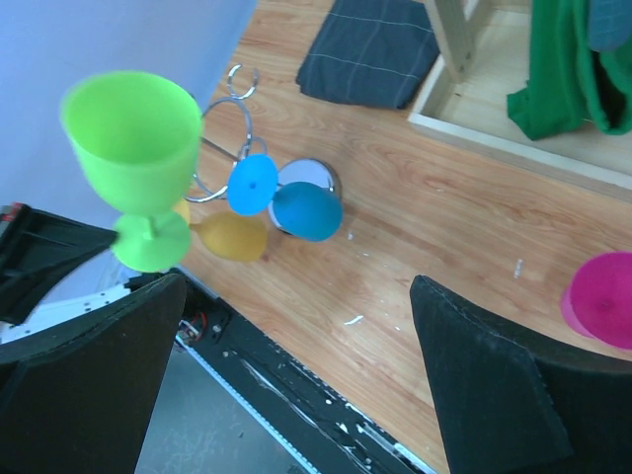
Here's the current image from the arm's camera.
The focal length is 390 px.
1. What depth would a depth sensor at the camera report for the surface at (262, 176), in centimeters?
44.9
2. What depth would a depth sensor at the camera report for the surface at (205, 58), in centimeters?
90.0
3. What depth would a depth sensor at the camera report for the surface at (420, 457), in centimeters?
52.6
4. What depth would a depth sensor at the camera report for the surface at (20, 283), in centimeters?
33.8
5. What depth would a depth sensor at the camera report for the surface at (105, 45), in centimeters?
73.3
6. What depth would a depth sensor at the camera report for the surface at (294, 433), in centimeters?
62.0
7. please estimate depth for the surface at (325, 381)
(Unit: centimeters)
61.4
